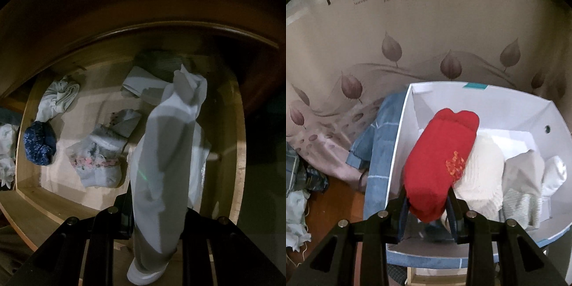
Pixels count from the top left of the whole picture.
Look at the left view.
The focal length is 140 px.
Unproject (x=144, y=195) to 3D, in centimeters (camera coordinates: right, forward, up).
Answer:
(0.1, 7.0, -2.8)

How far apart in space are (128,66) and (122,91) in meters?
0.056

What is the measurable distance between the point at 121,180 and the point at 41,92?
265 mm

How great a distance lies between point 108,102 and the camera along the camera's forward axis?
218mm

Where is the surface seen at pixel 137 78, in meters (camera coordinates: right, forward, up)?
(-0.009, 0.189, 0.098)

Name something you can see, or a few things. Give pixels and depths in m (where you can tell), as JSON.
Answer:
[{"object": "long white garment", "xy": [165, 158]}, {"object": "open wooden drawer", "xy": [241, 154], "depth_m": 0.095}, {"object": "white roll", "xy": [59, 96], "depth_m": 0.209}]

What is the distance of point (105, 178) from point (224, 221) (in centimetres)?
14.1

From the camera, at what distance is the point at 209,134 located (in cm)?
16.8

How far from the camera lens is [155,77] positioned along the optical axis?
0.188 m

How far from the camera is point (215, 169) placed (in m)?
0.158

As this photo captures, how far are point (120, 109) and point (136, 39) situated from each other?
0.122 metres

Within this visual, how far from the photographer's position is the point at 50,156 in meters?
0.228

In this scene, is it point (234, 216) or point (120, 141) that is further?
point (120, 141)

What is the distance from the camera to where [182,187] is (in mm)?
67

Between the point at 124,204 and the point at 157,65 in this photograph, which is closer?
the point at 124,204

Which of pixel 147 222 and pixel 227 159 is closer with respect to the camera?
pixel 147 222

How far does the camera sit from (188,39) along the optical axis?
0.156 metres

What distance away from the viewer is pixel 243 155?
9.4 cm
